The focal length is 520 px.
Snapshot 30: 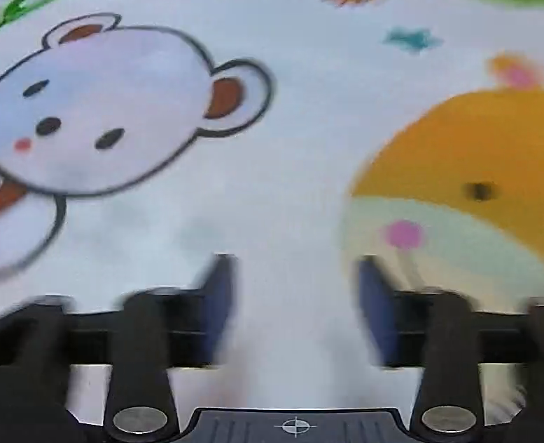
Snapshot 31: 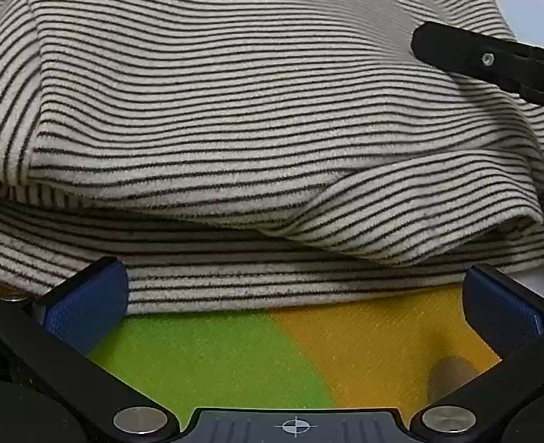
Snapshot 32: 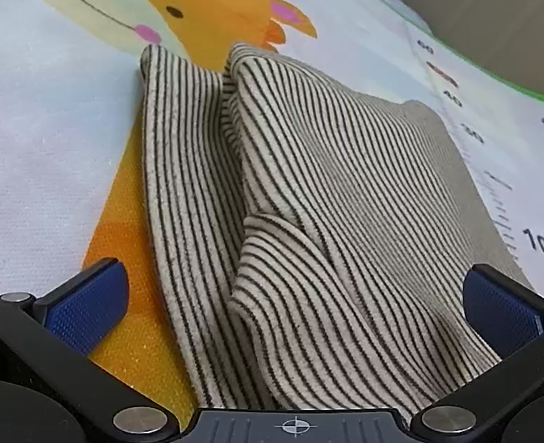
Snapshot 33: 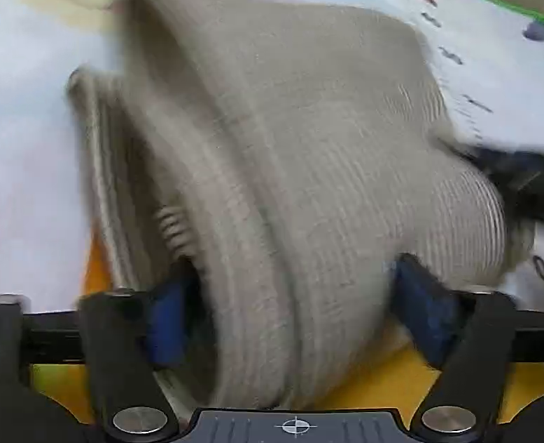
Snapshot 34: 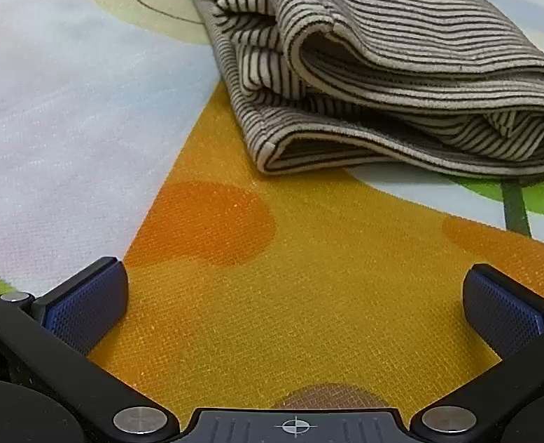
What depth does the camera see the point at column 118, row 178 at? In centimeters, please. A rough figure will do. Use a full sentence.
The photo places the point at column 118, row 178 at a depth of 19 cm.
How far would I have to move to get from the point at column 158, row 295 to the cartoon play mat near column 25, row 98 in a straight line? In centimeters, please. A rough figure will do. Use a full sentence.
Measured in 3D, the distance from the point at column 158, row 295 to the cartoon play mat near column 25, row 98 is 12 cm.
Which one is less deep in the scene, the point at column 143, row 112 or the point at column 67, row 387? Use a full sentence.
Comparing how far the point at column 143, row 112 and the point at column 67, row 387 are from the camera, the nearer is the point at column 67, row 387.
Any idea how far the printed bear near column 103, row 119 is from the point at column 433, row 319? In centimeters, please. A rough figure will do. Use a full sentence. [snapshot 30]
The printed bear near column 103, row 119 and the point at column 433, row 319 sit about 26 cm from each other.
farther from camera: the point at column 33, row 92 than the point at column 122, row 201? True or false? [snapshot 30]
true
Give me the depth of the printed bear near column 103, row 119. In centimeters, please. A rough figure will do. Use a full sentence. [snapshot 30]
In camera coordinates, the printed bear near column 103, row 119 has a depth of 30 cm.
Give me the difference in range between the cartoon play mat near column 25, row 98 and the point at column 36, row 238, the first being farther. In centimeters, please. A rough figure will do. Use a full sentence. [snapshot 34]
The depth of the cartoon play mat near column 25, row 98 exceeds that of the point at column 36, row 238 by 5 cm.
